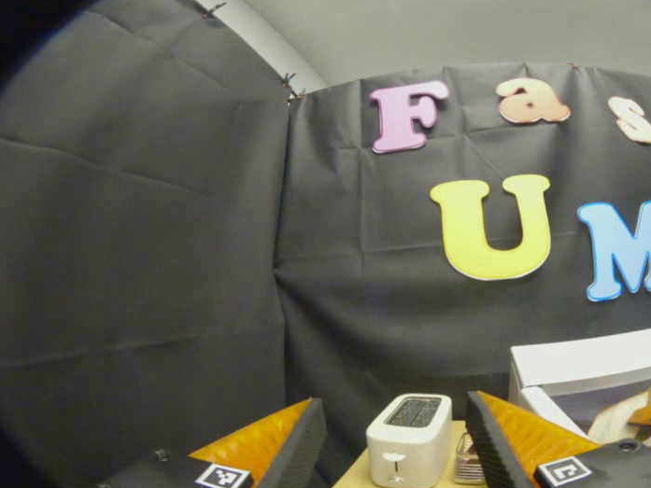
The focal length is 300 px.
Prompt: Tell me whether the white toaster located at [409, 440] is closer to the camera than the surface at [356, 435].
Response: Yes

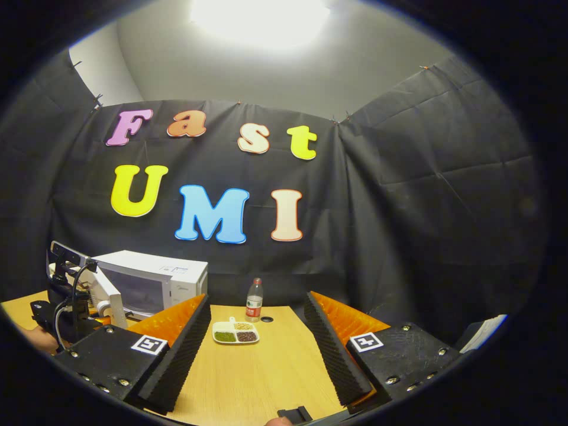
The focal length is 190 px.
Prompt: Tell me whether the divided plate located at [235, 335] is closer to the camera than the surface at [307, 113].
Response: Yes

